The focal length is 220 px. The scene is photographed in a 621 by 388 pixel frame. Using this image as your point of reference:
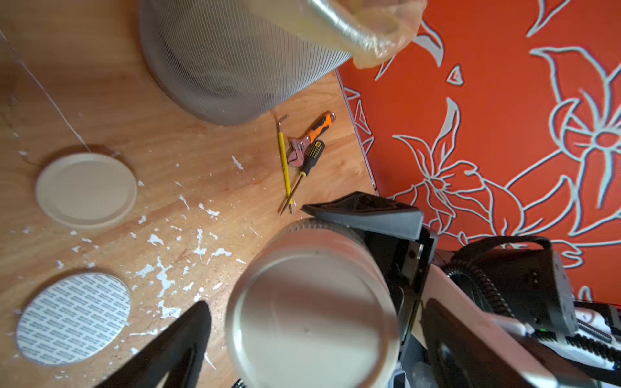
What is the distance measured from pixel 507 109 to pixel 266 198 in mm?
551

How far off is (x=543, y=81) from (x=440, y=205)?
34.0 centimetres

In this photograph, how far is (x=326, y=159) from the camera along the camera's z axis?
545 millimetres

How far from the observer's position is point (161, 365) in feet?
0.22

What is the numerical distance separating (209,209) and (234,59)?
209mm

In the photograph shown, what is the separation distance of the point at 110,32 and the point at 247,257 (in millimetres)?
356

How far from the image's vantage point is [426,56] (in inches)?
21.44

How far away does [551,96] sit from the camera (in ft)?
1.41

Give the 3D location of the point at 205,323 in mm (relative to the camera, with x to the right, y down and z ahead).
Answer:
(-47, 55, 93)

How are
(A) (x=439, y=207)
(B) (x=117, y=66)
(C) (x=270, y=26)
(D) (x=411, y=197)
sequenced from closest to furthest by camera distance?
(C) (x=270, y=26) < (B) (x=117, y=66) < (A) (x=439, y=207) < (D) (x=411, y=197)

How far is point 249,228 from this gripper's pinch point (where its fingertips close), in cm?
31.3

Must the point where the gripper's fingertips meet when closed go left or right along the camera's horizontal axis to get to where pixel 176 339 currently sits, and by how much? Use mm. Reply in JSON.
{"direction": "left", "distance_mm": 48}

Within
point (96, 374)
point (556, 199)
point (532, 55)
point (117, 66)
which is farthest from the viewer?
point (556, 199)

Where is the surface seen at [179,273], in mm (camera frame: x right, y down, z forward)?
(-190, 113, 306)

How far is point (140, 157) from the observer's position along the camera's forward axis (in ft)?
0.97

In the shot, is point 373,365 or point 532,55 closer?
point 373,365

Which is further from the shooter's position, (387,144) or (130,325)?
(387,144)

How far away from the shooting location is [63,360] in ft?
0.74

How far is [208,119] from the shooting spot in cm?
35.7

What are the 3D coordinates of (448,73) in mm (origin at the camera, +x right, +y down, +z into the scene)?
(325, -259, 526)

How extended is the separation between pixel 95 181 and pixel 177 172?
88mm

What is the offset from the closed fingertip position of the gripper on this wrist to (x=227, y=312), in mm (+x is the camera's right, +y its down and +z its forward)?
(-37, -1, -3)

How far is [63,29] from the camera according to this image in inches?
10.25

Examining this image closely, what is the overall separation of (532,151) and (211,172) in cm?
66.0

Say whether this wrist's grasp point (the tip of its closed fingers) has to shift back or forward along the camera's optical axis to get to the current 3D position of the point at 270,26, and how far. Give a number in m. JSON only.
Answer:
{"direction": "forward", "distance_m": 0.097}

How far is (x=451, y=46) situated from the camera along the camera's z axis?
504 millimetres

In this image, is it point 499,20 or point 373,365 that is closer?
point 373,365
